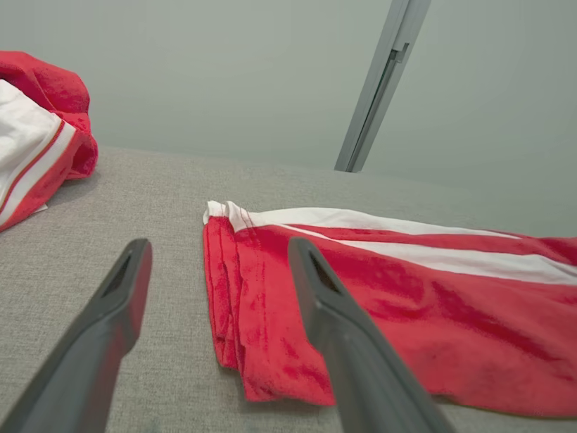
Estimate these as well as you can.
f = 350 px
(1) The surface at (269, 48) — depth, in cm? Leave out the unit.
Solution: 62.3
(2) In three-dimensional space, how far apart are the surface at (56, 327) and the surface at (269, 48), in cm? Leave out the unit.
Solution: 58.8
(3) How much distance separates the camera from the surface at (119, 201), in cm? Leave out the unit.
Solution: 27.9
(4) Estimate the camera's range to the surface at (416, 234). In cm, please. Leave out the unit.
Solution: 30.4
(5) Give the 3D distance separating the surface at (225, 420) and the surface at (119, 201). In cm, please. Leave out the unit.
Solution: 20.1
